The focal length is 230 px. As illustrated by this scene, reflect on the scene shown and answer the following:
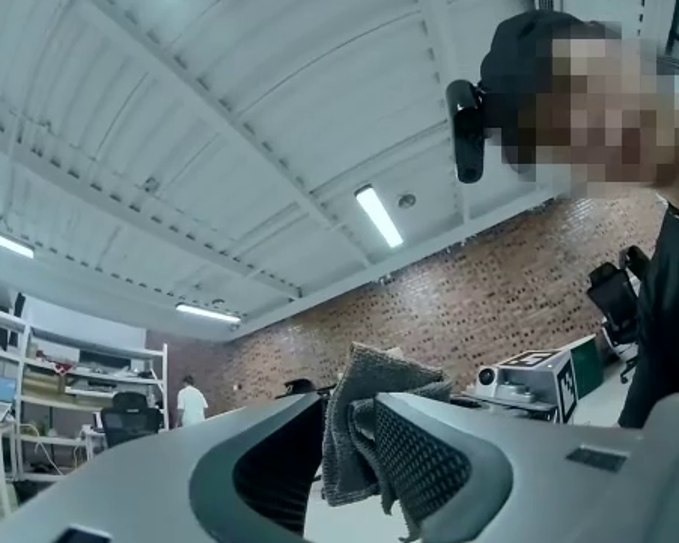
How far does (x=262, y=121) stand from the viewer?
69.56 inches

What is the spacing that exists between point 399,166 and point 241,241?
7.466ft

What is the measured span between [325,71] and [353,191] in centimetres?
137.3

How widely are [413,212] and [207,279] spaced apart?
3454 mm

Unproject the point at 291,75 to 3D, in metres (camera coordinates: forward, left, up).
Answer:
(1.482, 0.398, 1.549)

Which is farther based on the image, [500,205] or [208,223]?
[500,205]

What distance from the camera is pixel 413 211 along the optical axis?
10.347ft

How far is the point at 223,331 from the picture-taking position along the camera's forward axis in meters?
5.029

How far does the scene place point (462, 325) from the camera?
3113 mm

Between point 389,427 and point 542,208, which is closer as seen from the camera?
point 389,427

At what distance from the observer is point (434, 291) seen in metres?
3.464

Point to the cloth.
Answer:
(360,424)

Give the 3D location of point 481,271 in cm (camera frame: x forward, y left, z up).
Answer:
(323.0, -223.9, 1.5)

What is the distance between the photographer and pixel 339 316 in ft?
13.359

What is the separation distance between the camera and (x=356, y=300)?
4.032 meters

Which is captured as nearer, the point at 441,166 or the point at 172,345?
the point at 441,166

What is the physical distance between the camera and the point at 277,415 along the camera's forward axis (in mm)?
82

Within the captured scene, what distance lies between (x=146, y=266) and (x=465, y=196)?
15.622ft
